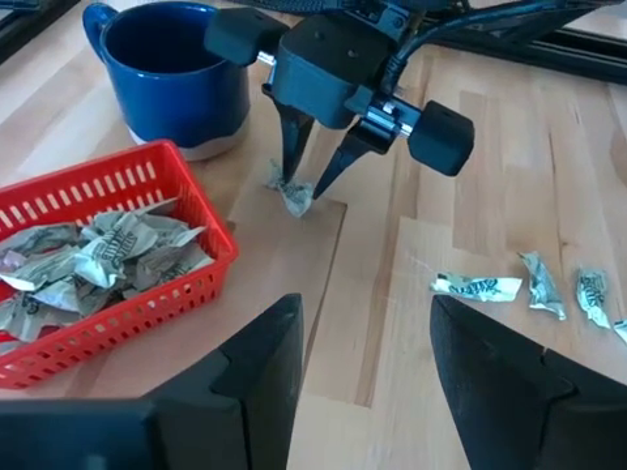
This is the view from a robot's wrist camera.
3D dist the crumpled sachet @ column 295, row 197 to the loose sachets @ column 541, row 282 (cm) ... 19.5
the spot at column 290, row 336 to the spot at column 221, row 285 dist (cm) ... 20.0
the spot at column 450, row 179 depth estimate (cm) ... 37.0
